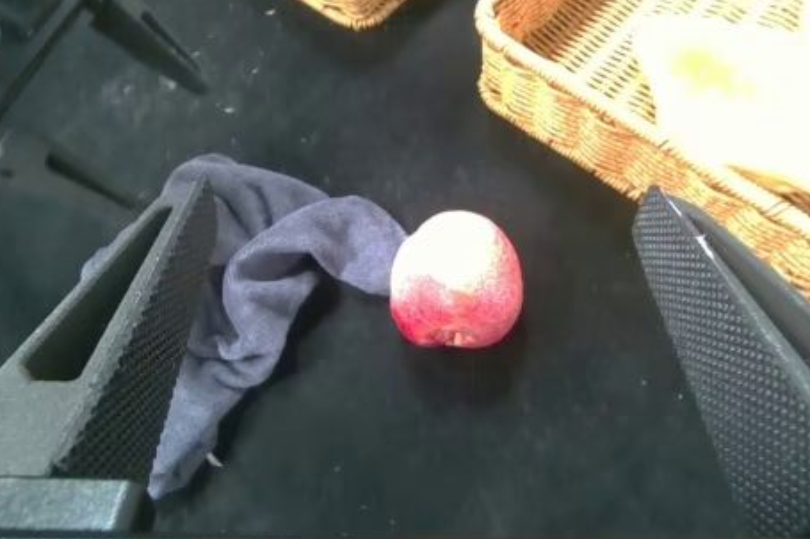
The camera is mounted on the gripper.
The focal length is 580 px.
**Question:** width check, the peach vs 0.14 metres: is it wider
**Answer:** no

**Question:** Give me the range from the camera to the peach.
**Answer:** It's about 0.275 metres away.

